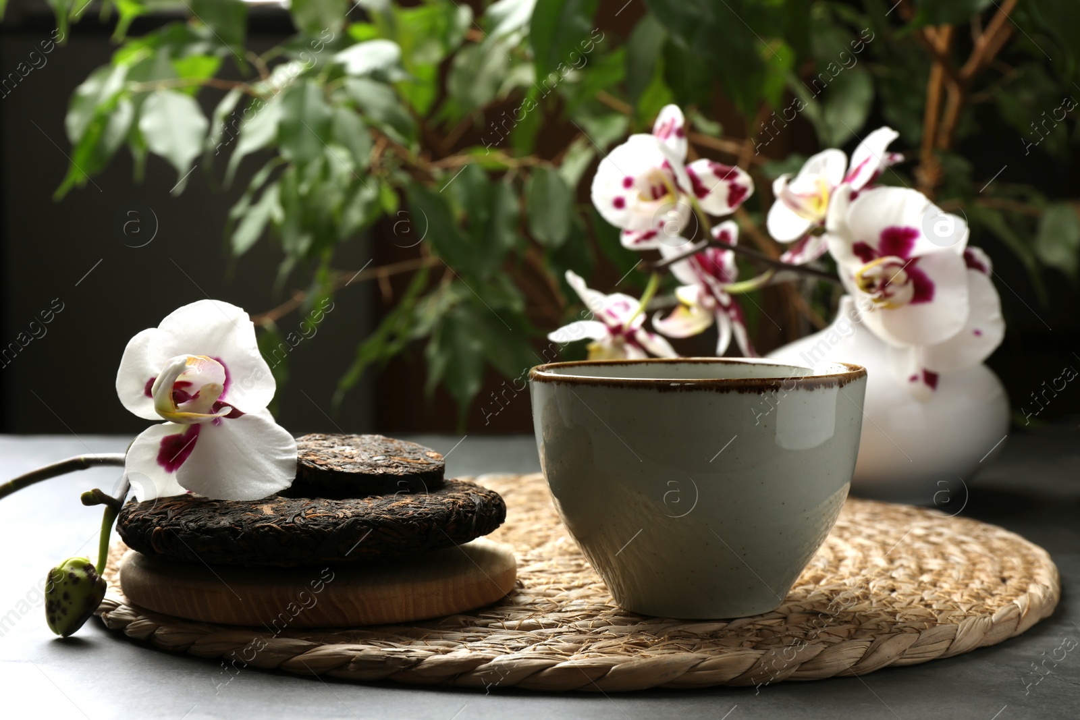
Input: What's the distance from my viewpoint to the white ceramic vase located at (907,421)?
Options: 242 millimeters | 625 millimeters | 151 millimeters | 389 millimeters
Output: 625 millimeters
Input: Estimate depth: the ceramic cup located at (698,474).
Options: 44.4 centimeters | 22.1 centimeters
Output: 44.4 centimeters
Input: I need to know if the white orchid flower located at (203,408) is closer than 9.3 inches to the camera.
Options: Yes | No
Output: No
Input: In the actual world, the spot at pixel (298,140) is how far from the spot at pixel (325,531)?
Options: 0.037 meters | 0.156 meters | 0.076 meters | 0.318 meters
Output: 0.318 meters
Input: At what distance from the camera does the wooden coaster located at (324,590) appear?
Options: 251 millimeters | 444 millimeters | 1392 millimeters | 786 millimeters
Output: 444 millimeters
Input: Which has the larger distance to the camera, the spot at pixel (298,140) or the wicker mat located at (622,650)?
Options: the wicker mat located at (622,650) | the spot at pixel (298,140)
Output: the spot at pixel (298,140)
